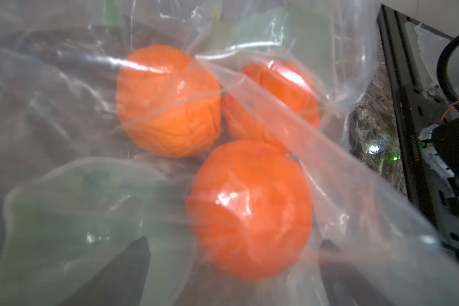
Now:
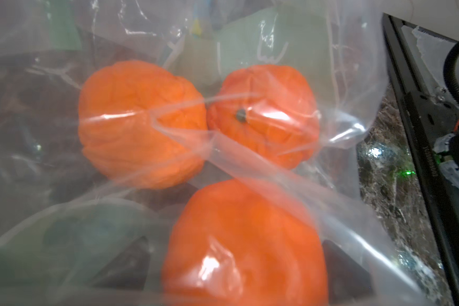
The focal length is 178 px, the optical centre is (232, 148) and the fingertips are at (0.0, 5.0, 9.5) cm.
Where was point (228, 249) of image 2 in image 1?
[244, 182]
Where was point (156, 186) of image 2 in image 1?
[172, 154]
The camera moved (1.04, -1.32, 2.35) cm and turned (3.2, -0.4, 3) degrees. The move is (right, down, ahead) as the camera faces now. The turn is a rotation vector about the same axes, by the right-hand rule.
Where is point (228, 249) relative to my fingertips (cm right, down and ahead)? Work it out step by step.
Same point in image 1: (244, 182)
Lens distortion: small
With the camera's turn undone = (244, 182) rotated by (-3.2, 0.4, -3) degrees = (247, 192)
Shift in y = 192 - 249 = -57 px
Pixels from centre = 192 - 148 = 44 px
Depth = (focal length × move down - pixels from centre × move ahead) / shift = (178 × (-1.32) - 44 × 2.35) / (-57) = (-234.96 - 103.4) / (-57) = -338.36 / (-57) = 5.9 cm
Right of the camera ≈ -0.1 cm
Down from the camera ≈ 3.2 cm
Offset = (right, down, depth) - fingertips = (-0.1, 3.2, 5.9) - (0.0, 5.0, 9.5) = (-0.1, -1.8, -3.6) cm
Would closing now pinch that exact spot? no
